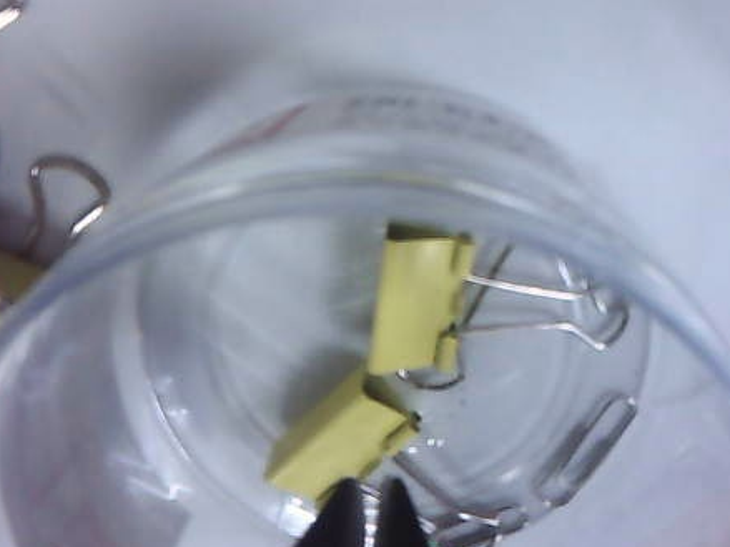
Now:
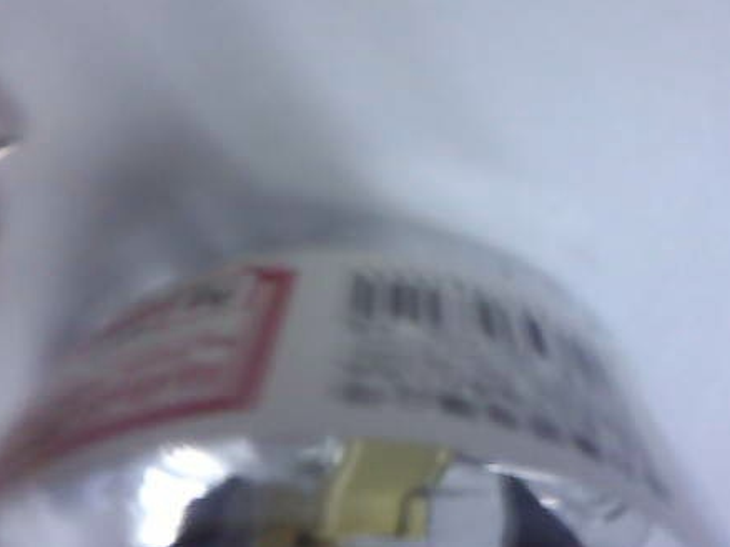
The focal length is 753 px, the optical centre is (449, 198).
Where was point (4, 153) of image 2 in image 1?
[105, 210]
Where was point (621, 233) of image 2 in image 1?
[560, 178]
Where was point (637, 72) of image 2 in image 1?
[537, 52]
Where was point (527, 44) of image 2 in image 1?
[450, 50]
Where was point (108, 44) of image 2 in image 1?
[160, 117]
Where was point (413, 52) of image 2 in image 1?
[369, 75]
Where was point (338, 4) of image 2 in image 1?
[308, 53]
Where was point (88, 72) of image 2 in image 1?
[151, 140]
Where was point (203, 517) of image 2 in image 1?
moved
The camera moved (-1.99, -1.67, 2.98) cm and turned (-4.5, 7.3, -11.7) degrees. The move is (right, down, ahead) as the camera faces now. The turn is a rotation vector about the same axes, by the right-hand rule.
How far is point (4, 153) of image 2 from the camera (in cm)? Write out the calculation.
Same point in image 1: (105, 210)
Lens distortion: small
Corrected for the turn = (105, 210) rotated by (4.5, -7.3, 11.7) degrees = (-9, 64)
Disparity in y = 64 - 153 = -89 px
Pixels from centre = 64 - 198 = -134 px
Depth = (focal length × move down - pixels from centre × move ahead) / disparity = (753 × (-1.67) - (-134) × 2.98) / (-89) = (-1257.51 - (-399.32)) / (-89) = -858.19 / (-89) = 9.6 cm
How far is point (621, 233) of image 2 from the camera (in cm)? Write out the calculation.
Same point in image 1: (560, 178)
Lens distortion: small
Corrected for the turn = (560, 178) rotated by (4.5, -7.3, 11.7) degrees = (472, 133)
Disparity in x = 472 - 621 = -149 px
Pixels from centre = 472 - 449 = 23 px
Depth = (focal length × move right - pixels from centre × move ahead) / disparity = (753 × (-1.99) - 23 × 2.98) / (-149) = (-1498.47 - 68.54) / (-149) = -1567.01 / (-149) = 10.5 cm
